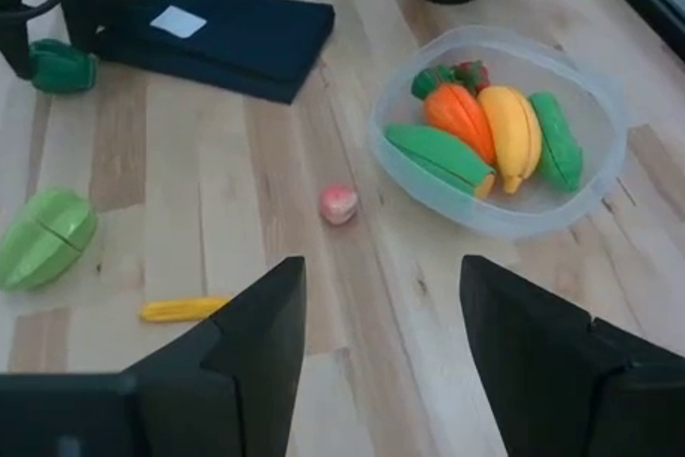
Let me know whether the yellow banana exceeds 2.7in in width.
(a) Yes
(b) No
(b) No
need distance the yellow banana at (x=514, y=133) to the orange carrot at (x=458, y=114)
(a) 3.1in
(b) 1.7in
(b) 1.7in
